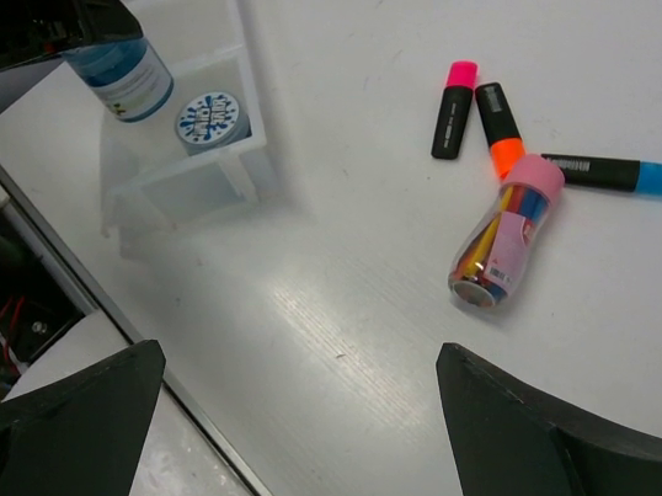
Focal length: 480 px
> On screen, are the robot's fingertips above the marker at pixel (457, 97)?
No.
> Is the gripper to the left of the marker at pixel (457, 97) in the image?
Yes.
